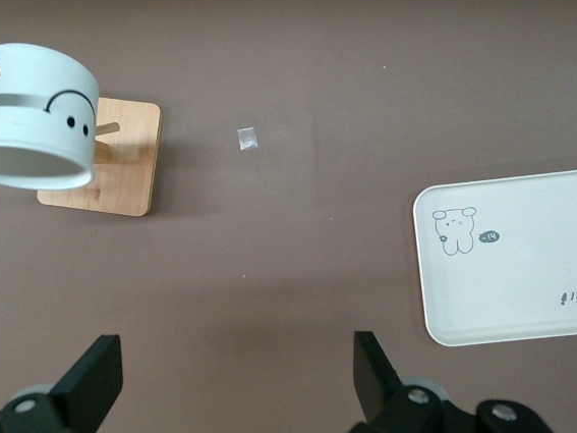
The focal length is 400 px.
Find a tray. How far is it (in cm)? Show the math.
Pixel: (502, 244)
Edge pixels: (498, 179), (514, 339)
Span in pixels = sqrt((514 - 498)^2 + (339 - 179)^2) = 161 px
True span: about 22.0 cm
Distance from the camera = focal length * true span / span in pixels = 400 * 22.0 / 161 = 54.7 cm
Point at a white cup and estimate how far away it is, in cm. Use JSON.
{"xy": [27, 129], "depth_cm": 25.9}
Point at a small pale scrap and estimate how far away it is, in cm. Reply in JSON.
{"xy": [246, 134], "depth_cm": 55.8}
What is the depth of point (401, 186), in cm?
54.8
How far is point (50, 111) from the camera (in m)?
0.268
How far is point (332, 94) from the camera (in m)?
0.556
